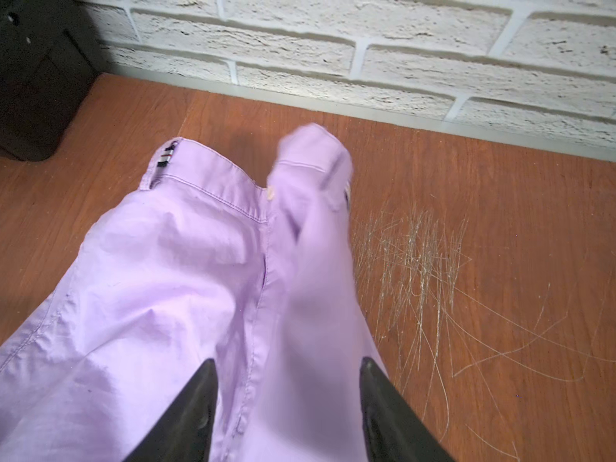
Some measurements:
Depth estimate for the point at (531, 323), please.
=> In camera coordinates, the point at (531, 323) has a depth of 0.268 m.
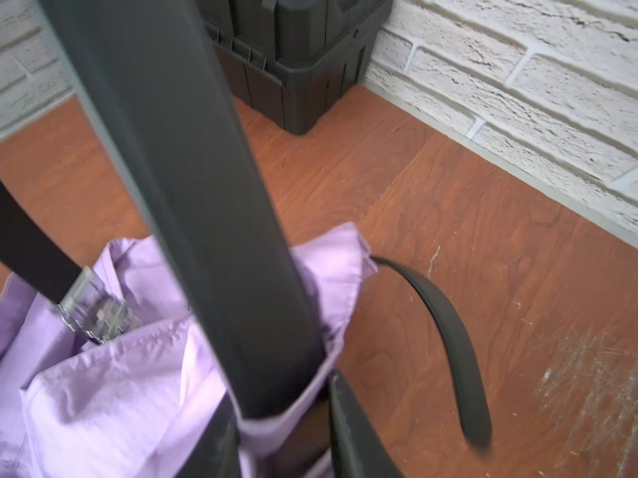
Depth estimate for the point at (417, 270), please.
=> In camera coordinates, the point at (417, 270) has a depth of 0.342 m.
